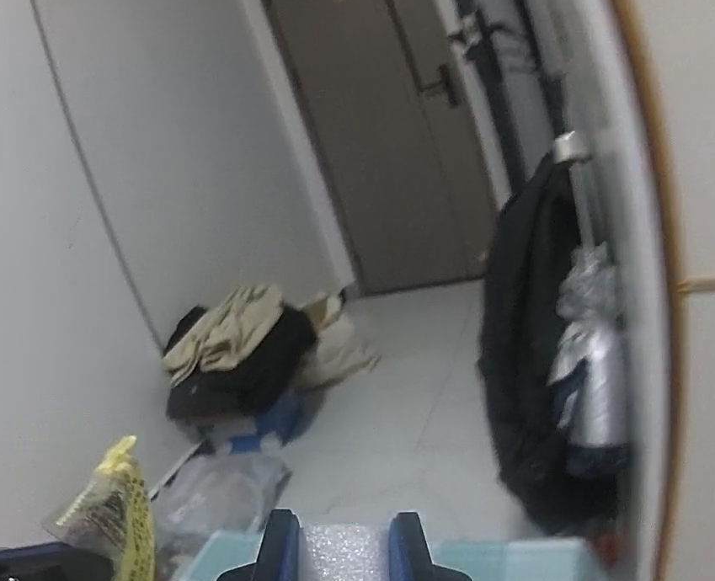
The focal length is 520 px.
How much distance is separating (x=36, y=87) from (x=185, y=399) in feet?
3.462

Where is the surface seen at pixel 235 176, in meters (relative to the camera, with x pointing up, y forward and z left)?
(0.493, 2.121, 0.505)

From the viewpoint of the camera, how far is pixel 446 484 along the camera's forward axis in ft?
3.867

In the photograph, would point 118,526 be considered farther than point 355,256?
No

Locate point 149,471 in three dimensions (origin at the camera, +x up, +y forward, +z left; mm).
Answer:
(-518, 1385, 622)

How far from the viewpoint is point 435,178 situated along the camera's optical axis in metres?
2.512

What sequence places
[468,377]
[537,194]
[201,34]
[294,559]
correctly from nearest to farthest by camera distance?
[294,559] < [537,194] < [468,377] < [201,34]

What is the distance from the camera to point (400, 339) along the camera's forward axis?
2129 mm

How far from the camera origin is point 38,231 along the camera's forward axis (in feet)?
3.974

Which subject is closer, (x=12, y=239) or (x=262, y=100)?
(x=12, y=239)

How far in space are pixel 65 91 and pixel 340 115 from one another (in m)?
1.473

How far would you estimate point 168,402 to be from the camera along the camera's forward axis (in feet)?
4.824

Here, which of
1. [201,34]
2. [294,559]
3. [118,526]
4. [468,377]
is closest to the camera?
[294,559]

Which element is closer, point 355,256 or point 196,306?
point 196,306

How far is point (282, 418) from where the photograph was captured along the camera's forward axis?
1607 mm

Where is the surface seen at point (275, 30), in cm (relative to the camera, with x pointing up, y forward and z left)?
(138.1, 246.1, 40.7)

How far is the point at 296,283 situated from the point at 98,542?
227.8 cm

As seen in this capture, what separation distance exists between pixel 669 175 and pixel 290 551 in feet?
0.966

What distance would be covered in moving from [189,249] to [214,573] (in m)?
1.416

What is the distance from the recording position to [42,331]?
1.171 m

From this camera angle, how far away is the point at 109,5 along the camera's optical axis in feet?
5.041

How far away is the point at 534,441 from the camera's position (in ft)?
1.778

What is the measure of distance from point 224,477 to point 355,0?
7.335 feet
